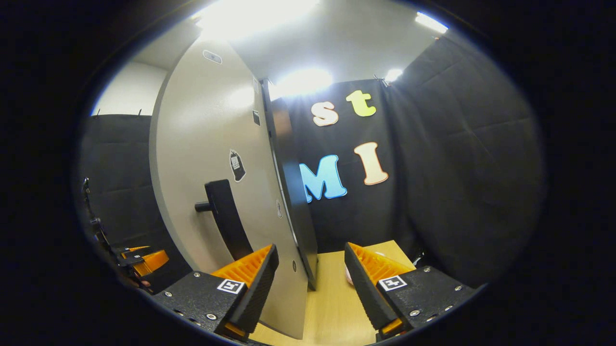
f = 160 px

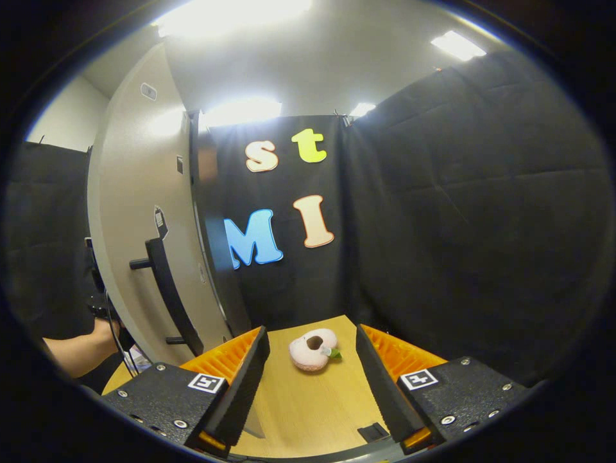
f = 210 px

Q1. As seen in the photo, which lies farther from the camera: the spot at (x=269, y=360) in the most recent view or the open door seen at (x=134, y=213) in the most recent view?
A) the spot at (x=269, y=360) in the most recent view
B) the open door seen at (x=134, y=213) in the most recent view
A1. A)

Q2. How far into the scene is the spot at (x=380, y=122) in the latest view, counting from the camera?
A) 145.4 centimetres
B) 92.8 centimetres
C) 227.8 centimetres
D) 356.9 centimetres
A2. B)

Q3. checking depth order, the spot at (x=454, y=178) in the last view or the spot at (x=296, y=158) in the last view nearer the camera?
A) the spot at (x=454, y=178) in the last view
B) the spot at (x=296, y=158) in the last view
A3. A)

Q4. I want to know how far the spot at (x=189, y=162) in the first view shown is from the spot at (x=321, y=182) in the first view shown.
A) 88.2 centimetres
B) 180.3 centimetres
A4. A)

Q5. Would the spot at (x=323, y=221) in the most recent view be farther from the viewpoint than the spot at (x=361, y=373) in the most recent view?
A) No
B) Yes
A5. B)

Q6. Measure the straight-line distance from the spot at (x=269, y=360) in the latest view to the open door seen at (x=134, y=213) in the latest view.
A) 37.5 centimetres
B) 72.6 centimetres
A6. B)

